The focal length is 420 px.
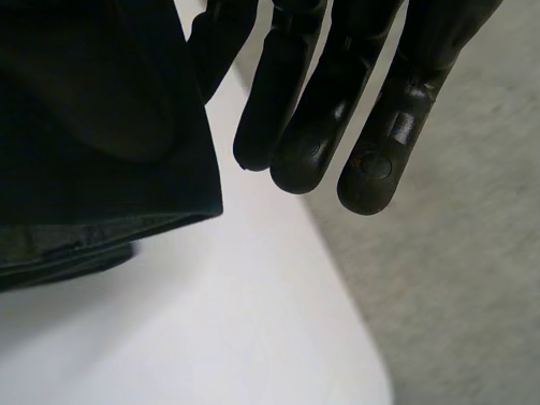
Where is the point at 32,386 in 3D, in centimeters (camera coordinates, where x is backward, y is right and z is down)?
(-17.3, -10.2, 7.9)

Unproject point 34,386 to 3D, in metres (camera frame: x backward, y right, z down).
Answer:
(-0.174, -0.101, 0.079)

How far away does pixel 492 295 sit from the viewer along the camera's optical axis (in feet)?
1.823

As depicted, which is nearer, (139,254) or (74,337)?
(74,337)

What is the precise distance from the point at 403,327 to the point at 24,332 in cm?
52.6

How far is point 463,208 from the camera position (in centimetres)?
54.7

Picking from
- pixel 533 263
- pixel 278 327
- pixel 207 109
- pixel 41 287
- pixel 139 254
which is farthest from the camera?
pixel 533 263

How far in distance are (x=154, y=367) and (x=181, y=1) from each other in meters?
0.469

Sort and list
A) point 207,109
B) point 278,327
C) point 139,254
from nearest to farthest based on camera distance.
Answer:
point 139,254, point 278,327, point 207,109

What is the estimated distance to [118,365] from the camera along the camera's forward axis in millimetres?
214

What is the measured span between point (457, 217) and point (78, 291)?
477 mm

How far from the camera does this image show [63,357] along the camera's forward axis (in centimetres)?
19.0

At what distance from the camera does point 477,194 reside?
53.8 cm

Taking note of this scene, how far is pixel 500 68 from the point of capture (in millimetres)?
504

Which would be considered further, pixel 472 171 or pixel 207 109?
pixel 472 171

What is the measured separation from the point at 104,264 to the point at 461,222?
46.1 cm

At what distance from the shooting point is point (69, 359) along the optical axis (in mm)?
192

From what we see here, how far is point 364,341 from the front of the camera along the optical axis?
58.6 centimetres

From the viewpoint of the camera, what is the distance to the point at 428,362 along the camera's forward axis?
0.598m

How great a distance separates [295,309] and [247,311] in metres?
0.098

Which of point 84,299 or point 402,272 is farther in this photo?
point 402,272

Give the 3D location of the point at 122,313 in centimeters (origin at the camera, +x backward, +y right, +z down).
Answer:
(-23.1, -8.2, 6.2)

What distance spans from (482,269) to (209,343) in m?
0.409
